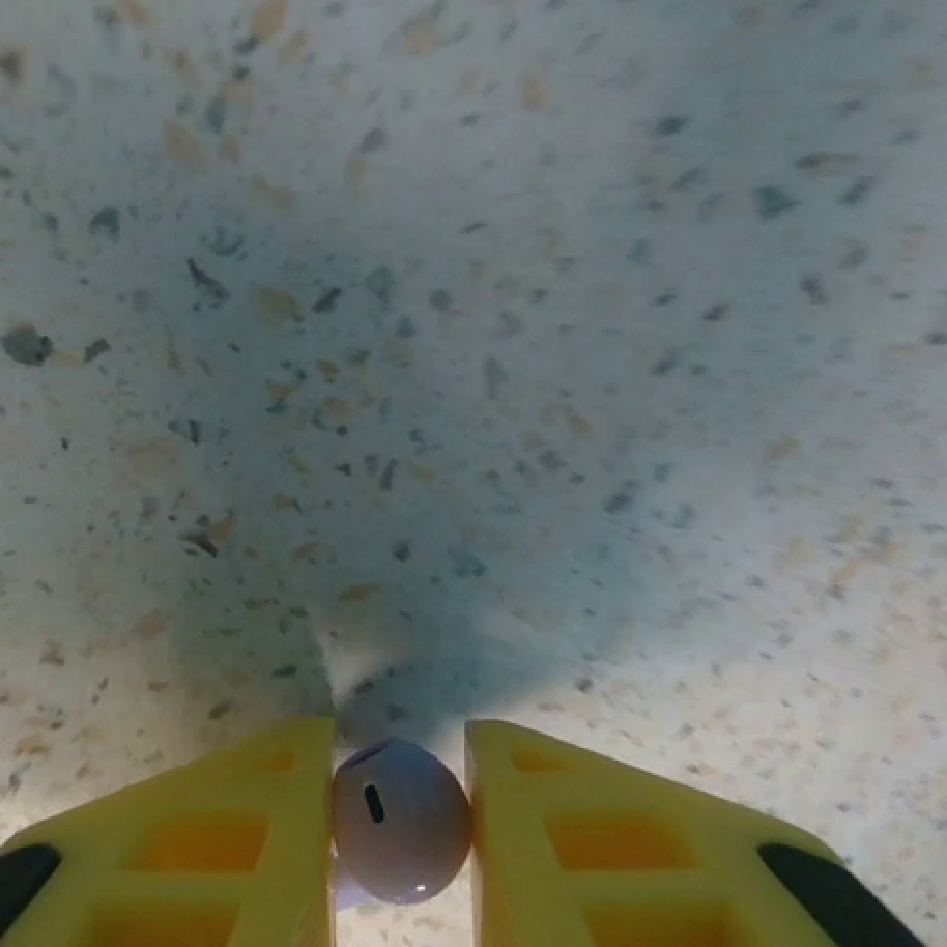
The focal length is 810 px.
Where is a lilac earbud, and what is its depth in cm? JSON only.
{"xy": [400, 823], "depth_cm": 8.3}
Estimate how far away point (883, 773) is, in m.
0.135
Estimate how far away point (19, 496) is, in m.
0.072
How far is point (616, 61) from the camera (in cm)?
6.9
